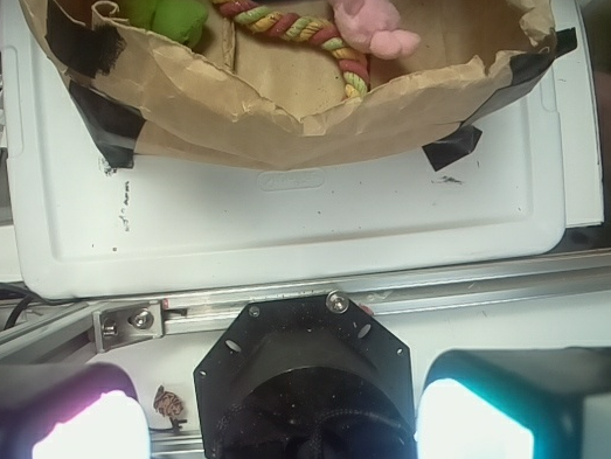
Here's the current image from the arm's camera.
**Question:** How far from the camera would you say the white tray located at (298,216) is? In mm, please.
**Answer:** Around 294 mm.

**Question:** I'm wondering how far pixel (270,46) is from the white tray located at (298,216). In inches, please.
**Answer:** Around 5.0 in.

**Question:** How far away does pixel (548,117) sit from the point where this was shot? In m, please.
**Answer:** Around 0.313 m.

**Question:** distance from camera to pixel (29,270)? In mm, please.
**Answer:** Around 281 mm.

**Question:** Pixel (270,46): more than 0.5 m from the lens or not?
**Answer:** No.

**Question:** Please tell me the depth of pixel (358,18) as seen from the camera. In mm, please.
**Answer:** Around 253 mm.

